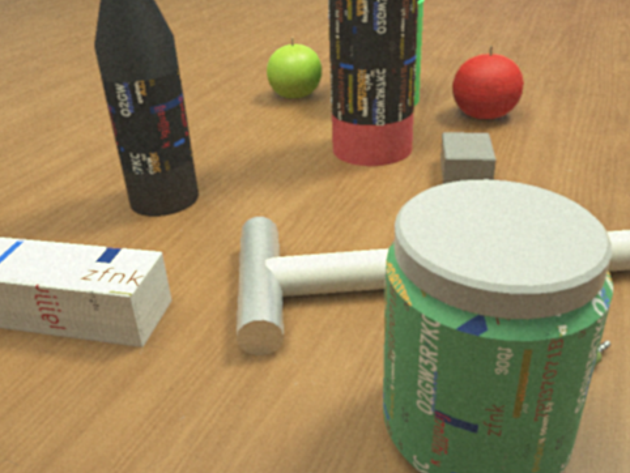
Determine whether the jar at 492,333 is positioned at a distance of less than 100 mm from the camera.
no
How far are the spot at 12,322 and the box at 32,286 from each other (mm)? Leave out the unit.
39
Find the distance between the jar at 492,333 and the block at 467,157. (in mm) Leave out the unit.
292
Does the camera see the block at 467,157 at a greater distance than the box at 32,286?
yes
